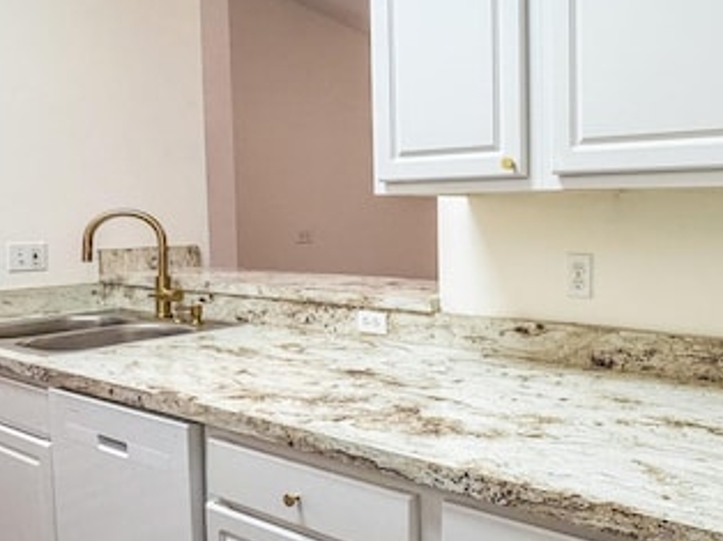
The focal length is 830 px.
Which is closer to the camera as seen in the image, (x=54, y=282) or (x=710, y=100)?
(x=710, y=100)

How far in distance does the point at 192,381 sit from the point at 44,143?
179 centimetres

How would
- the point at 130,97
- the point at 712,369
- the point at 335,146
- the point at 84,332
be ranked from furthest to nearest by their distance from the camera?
the point at 335,146
the point at 130,97
the point at 84,332
the point at 712,369

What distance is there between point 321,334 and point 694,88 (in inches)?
54.9

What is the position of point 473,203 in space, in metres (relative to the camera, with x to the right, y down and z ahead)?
(0.28, -0.16, 2.07)

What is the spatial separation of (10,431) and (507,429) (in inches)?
62.2

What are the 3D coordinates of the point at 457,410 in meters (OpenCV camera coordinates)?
(0.17, 0.26, 1.49)

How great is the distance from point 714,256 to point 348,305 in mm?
1106

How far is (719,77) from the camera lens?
4.29 ft

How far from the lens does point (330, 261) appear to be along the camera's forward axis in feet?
24.2

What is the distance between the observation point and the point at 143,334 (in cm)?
285

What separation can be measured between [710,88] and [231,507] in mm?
1171

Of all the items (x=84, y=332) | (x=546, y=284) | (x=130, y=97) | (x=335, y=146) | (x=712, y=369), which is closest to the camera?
(x=712, y=369)

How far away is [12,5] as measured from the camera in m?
3.27

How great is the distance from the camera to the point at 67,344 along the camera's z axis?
2.82m

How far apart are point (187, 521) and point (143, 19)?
2.48m

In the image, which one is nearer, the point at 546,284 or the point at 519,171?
the point at 519,171

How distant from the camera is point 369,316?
7.73ft

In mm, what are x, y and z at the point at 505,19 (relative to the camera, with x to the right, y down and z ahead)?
(281, -479, 1622)

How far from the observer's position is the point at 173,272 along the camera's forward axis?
11.0ft

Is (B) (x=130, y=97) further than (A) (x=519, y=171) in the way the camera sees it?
Yes

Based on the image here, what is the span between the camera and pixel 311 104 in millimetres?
7135

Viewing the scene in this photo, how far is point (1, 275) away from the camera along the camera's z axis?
3.20 meters
